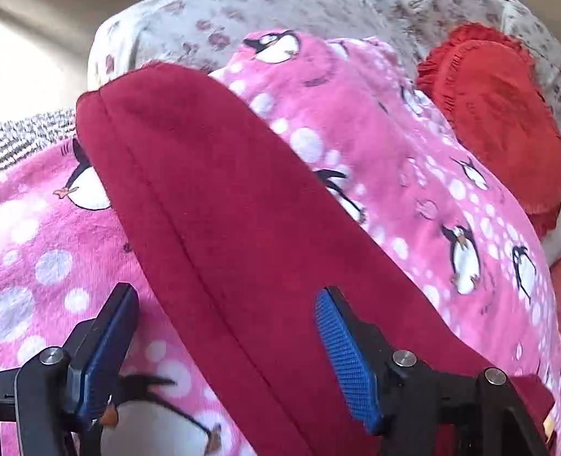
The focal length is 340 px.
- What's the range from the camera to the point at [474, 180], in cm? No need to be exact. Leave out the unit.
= 28
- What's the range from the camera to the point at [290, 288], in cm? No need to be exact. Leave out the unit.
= 13
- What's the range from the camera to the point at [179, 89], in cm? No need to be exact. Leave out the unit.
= 15
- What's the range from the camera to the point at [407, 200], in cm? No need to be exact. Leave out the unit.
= 19
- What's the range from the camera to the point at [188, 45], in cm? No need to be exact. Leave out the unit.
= 24
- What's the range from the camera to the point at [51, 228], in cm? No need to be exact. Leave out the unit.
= 10
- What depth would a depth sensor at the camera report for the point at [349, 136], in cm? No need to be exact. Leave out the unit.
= 18
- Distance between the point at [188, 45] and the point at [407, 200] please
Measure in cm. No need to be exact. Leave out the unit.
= 21
